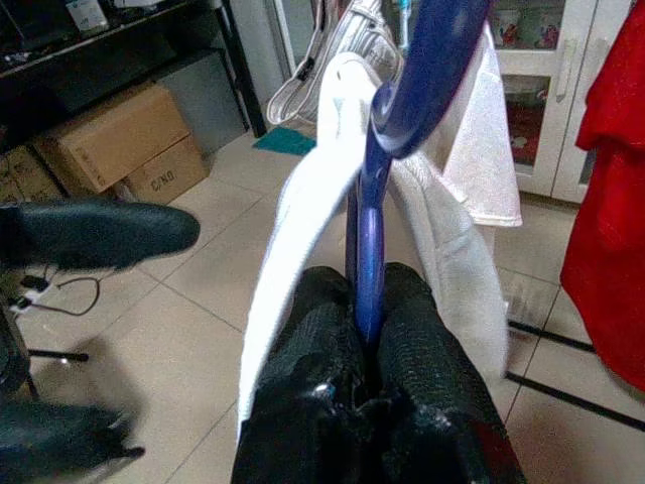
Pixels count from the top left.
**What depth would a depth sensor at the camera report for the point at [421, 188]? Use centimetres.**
about 10.7cm

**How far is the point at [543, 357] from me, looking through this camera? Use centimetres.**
about 92.1cm

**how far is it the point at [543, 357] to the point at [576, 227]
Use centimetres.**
about 34.5cm

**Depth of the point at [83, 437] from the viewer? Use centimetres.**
about 9.8cm

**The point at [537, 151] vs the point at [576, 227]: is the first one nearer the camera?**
no

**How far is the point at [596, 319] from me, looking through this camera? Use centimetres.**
about 77.0cm

